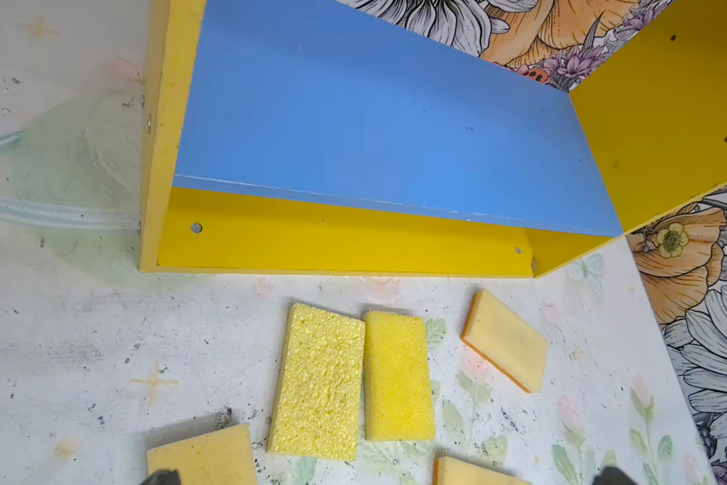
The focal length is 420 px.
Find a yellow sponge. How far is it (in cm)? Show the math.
Pixel: (314, 427)
Opposite edges: (280, 377), (360, 386)
Span in the image = √((360 - 280)² + (386 - 377)²) = 81 px
Physical span ≈ 7.5 cm
Distance from the camera = focal length × physical span / span in the image = 420 × 7.5 / 81 = 38.9 cm
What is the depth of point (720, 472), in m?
0.722
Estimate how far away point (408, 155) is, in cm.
36.0
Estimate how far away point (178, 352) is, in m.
0.344
